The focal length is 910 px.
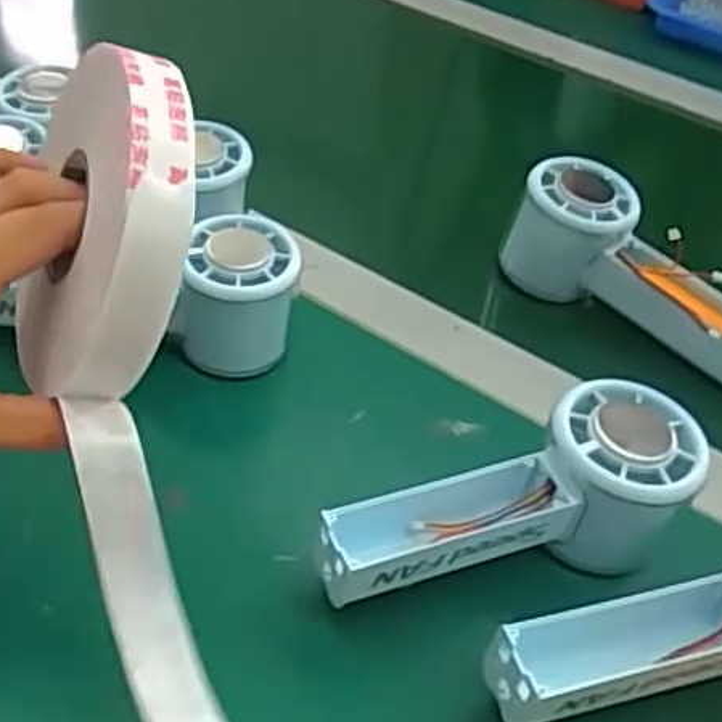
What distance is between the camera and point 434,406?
44.4cm

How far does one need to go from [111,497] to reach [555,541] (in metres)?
0.197

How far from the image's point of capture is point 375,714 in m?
0.340

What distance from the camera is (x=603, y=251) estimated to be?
0.486 m

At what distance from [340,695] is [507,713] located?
0.058 meters

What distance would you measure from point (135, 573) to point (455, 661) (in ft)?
0.478

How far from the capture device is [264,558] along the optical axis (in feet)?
1.231

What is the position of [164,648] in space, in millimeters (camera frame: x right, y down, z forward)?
(-58, 82, 263)

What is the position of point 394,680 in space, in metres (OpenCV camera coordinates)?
(0.010, 0.116, 0.350)

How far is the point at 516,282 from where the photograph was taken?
20.51 inches

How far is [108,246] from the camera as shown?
24.3 centimetres

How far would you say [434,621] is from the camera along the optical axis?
0.365m

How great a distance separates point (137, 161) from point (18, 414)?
0.286ft

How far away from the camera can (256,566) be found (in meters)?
0.373

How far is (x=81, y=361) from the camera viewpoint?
0.852 ft

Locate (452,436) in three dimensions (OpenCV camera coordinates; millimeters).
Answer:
(39, 34, 434)
